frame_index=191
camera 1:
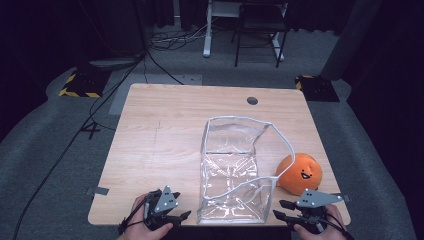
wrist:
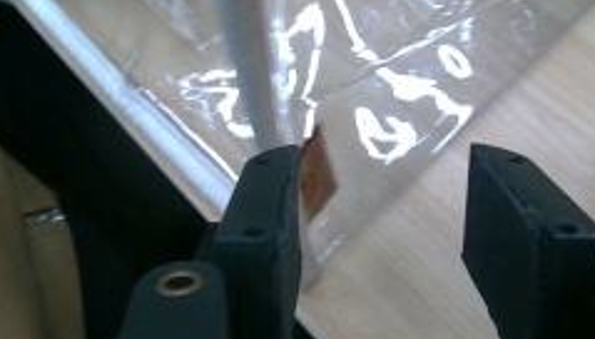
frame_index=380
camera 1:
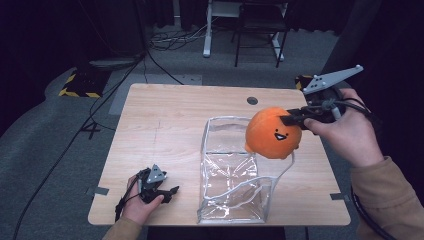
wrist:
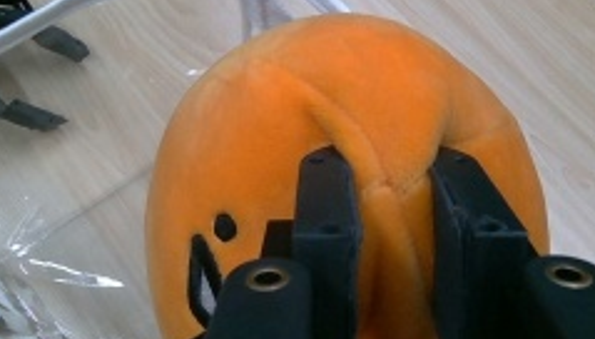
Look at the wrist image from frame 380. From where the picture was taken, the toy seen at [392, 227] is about 8.9 centimeters away.
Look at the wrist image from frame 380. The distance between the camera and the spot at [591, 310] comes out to 6.2 centimeters.
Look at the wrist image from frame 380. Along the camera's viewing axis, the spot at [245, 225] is 11.8 centimeters out.
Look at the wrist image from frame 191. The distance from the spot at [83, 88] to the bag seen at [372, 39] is 16.7 centimeters.
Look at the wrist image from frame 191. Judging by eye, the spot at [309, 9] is 23.7 centimeters from the camera.
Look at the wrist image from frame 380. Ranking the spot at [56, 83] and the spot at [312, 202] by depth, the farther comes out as the spot at [56, 83].
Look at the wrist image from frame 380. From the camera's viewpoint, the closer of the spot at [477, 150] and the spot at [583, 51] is the spot at [477, 150].
